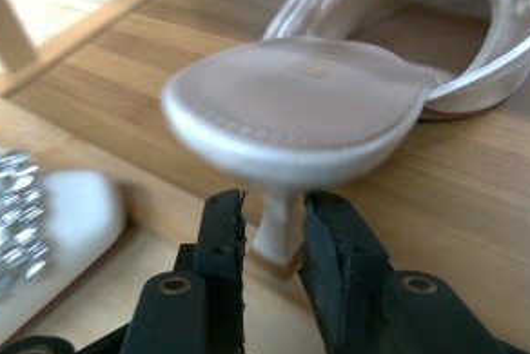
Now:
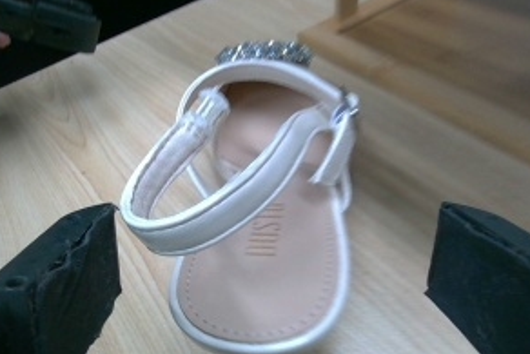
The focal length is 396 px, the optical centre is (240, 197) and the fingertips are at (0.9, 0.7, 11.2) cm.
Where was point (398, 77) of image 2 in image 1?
[74, 158]
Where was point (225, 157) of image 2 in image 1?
out of view
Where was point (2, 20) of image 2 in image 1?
out of view
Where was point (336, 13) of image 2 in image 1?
[3, 67]
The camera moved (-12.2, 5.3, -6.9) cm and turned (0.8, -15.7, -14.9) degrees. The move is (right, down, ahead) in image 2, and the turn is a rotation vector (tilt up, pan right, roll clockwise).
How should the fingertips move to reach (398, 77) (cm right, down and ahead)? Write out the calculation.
In image 1: (74, 158)
Lens distortion: small
Without the rotation = (74, 158) rotated by (-0.8, 15.7, 14.9) degrees = (204, 141)
Parallax in x = 204 - 398 = -194 px
Pixels from centre = 204 - 240 = -36 px
Depth = (focal length * move right - pixels from centre * move ahead) / parallax = (396 * (-12.2) - (-36) * (-6.9)) / (-194) = (-4831.2 - 248.4) / (-194) = -5079.6 / (-194) = 26.2 cm
Right of the camera = (x - centre x) * depth / focal length = (398 - 240) * 26.2 / 396 = 10.5 cm
Down from the camera = (y - centre y) * depth / focal length = (77 - 197) * 26.2 / 396 = -7.9 cm
From the fingertips = (right, down, depth) - fingertips = (10.5, -7.9, 26.2) - (0.9, 0.7, 11.2) = (9.6, -8.6, 15.0) cm
Would the fingertips close on that exact spot? no
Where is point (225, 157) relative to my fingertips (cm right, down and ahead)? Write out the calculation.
In image 1: out of view, so can't triangulate
Depth by eye ≈ 20.0 cm
Right of the camera = (x - centre x) * depth / focal length = (225 - 240) * 20.0 / 396 = -0.8 cm
Down from the camera = (y - centre y) * depth / focal length = (157 - 197) * 20.0 / 396 = -2.0 cm
From the fingertips = (right, down, depth) - fingertips = (-0.8, -2.0, 20.0) - (0.9, 0.7, 11.2) = (-1.7, -2.7, 8.8) cm
Would the fingertips close on that exact spot? no
